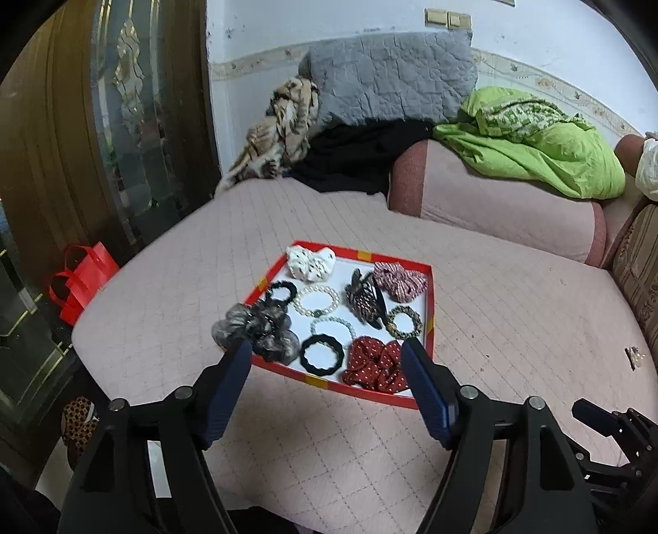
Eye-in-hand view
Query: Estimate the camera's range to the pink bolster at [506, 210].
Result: around 56.5 cm
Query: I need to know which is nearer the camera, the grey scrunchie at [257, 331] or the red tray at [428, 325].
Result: the grey scrunchie
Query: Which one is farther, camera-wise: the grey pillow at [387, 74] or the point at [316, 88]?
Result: the point at [316, 88]
